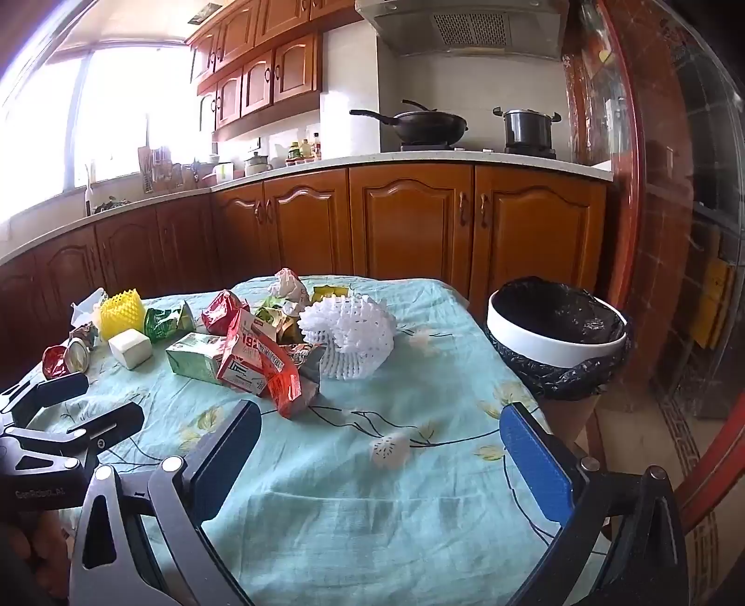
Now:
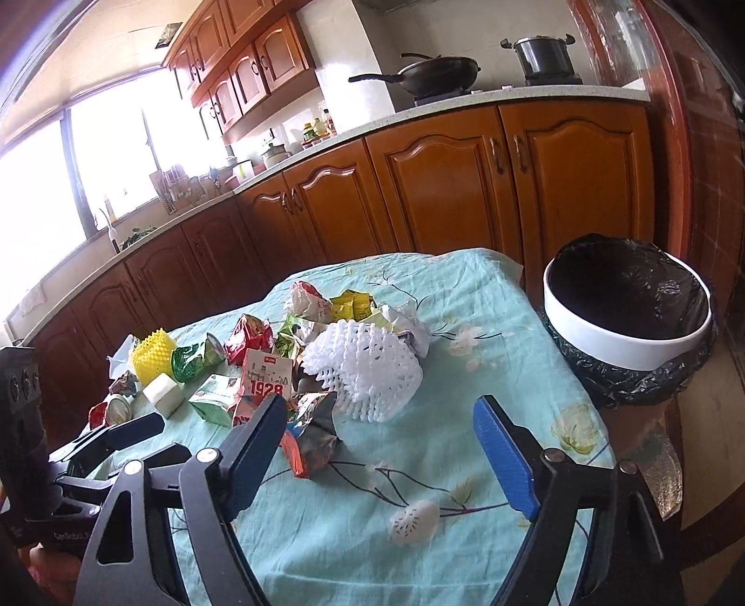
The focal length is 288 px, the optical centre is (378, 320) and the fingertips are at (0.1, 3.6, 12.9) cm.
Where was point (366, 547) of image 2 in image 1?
[351, 465]
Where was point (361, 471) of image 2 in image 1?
[338, 414]
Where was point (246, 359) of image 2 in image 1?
[240, 316]
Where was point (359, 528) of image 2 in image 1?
[344, 449]
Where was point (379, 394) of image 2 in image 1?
[363, 350]
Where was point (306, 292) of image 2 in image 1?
[294, 277]
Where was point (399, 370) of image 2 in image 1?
[380, 336]
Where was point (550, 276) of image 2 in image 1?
[494, 299]
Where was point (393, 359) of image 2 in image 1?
[377, 326]
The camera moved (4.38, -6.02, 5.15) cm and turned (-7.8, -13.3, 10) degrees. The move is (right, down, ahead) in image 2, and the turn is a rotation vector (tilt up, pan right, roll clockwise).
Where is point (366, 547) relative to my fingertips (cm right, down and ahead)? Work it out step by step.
Same point in image 1: (351, 465)
Lens distortion: too large to triangulate
Depth by eye ≈ 12.6 cm
Right of the camera ≈ -0.7 cm
Down from the camera ≈ 12.9 cm
Offset = (right, down, depth) - fingertips = (-0.7, 12.9, 12.6) - (0.1, 3.6, 12.9) = (-0.8, 9.3, -0.3) cm
Would closing now pinch that exact spot? no
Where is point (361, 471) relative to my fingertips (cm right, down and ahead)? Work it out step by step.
Same point in image 1: (338, 414)
Lens distortion: too large to triangulate
Depth by eye ≈ 18.0 cm
Right of the camera ≈ -1.2 cm
Down from the camera ≈ 10.5 cm
Offset = (right, down, depth) - fingertips = (-1.2, 10.5, 18.0) - (0.1, 3.6, 12.9) = (-1.3, 6.9, 5.1) cm
Would closing now pinch that exact spot? no
